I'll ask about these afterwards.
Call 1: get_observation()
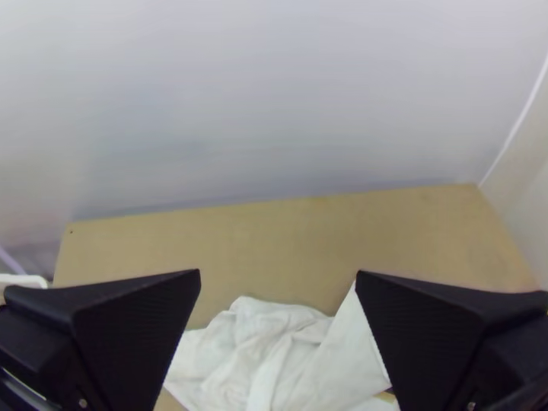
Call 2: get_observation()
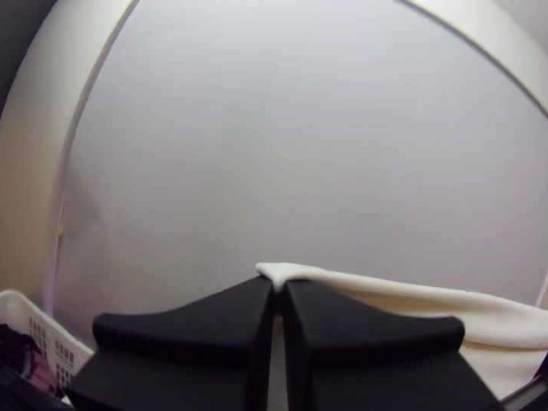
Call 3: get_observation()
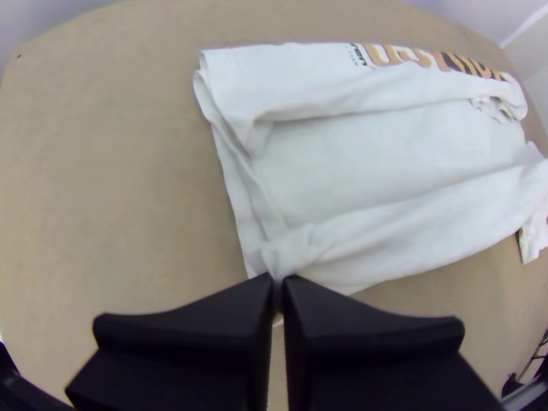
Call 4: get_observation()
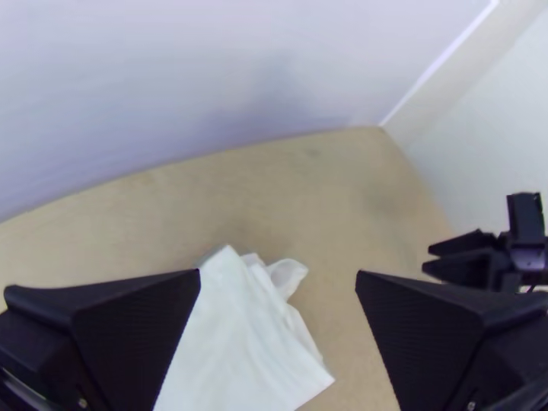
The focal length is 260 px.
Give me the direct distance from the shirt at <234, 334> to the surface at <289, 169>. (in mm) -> 279 millimeters
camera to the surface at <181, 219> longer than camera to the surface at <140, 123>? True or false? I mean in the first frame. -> true
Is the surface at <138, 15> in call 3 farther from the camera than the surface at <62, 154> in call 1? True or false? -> false
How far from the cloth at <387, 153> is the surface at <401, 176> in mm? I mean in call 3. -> 27 millimeters
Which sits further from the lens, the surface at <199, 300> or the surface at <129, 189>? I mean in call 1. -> the surface at <129, 189>
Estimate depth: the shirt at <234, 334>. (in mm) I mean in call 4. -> 270 millimeters
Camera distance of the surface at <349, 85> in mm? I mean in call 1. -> 475 millimeters
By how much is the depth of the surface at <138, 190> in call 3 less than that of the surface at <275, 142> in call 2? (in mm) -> 275 millimeters
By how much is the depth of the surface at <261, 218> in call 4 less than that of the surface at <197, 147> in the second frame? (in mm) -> 90 millimeters
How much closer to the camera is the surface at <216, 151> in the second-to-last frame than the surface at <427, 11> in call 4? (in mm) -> 181 millimeters
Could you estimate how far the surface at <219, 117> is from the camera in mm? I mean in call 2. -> 464 millimeters
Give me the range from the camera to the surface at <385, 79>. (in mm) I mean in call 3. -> 246 millimeters
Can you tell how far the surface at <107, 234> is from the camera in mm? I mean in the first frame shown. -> 473 millimeters
